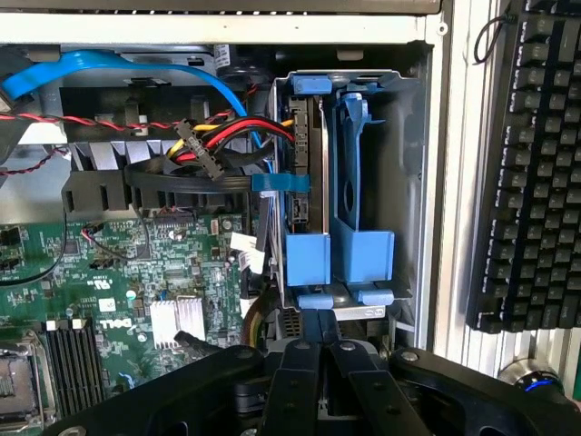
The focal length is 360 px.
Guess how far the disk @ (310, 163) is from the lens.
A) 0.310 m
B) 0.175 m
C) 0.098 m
B
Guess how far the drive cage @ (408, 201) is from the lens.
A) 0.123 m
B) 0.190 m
B
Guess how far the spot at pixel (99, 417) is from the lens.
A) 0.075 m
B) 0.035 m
A
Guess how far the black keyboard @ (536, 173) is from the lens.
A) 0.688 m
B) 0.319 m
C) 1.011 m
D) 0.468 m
B
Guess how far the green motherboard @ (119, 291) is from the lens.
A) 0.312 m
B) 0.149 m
A
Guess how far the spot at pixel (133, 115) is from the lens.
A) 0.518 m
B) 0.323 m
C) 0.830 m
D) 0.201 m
D
